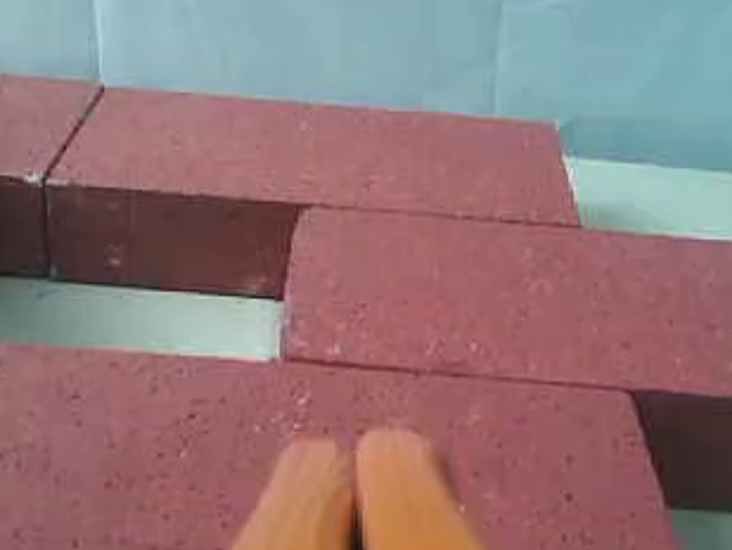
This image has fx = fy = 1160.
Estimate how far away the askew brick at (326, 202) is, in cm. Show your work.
True span ≈ 23.1 cm
Edge pixels: (50, 180), (574, 223)
Span in pixels = √((574 − 50)² + (223 − 180)²) = 526 px
Distance from the camera = focal length × true span ÷ span in pixels = 1160 × 23.1 ÷ 526 = 50.9 cm
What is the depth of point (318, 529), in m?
0.094
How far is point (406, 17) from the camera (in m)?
0.699
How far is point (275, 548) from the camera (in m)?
0.091
